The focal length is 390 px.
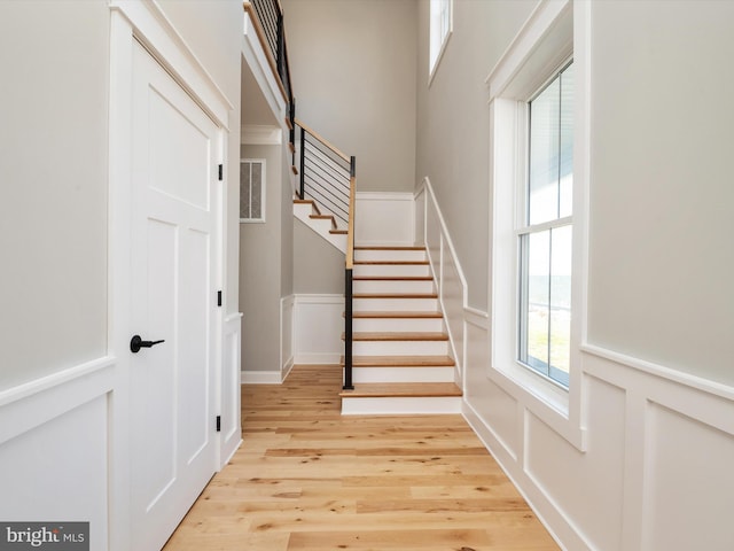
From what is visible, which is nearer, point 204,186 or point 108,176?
point 108,176

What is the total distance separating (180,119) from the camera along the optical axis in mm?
1790

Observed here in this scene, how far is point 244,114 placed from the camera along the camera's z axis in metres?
3.53

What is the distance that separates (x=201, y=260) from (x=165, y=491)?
1.06m

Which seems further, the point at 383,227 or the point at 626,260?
the point at 383,227

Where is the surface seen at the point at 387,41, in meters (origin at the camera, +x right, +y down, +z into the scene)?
(0.30, -3.45, 5.76)

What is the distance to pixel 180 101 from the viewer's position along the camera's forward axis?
5.80 feet

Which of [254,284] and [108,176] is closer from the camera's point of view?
[108,176]

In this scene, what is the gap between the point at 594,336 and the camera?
1444mm

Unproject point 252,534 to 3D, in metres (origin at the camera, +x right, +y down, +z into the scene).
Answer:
(-0.50, 1.14, 1.71)

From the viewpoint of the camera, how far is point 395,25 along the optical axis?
5.74 metres

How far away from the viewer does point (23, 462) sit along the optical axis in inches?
37.3

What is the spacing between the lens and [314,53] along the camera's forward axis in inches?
226

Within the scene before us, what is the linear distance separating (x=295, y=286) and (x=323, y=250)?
558mm

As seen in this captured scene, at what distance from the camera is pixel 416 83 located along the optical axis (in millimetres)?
5703

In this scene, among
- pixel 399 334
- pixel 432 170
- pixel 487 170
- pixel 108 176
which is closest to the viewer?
pixel 108 176

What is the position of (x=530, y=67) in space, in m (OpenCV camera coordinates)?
(0.87, -1.10, 2.07)

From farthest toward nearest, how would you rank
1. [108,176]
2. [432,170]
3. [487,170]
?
1. [432,170]
2. [487,170]
3. [108,176]

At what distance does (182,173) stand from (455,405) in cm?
253

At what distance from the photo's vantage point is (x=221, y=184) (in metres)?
2.26

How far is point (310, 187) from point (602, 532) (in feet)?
16.6

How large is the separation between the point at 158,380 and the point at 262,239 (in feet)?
8.23

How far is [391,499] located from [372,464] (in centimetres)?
36
